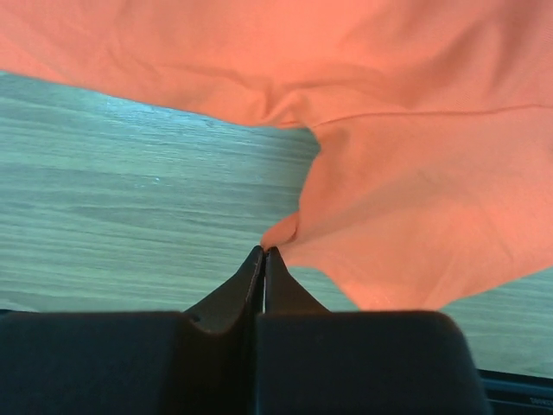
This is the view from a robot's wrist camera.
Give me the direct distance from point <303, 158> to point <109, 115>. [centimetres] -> 10.2 cm.
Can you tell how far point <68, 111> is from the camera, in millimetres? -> 172 mm.
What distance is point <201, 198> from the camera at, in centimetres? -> 19.4 cm.
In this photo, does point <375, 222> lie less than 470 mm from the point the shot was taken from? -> Yes.
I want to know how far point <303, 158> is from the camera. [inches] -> 6.9 in.
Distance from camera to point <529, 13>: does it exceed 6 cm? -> Yes.
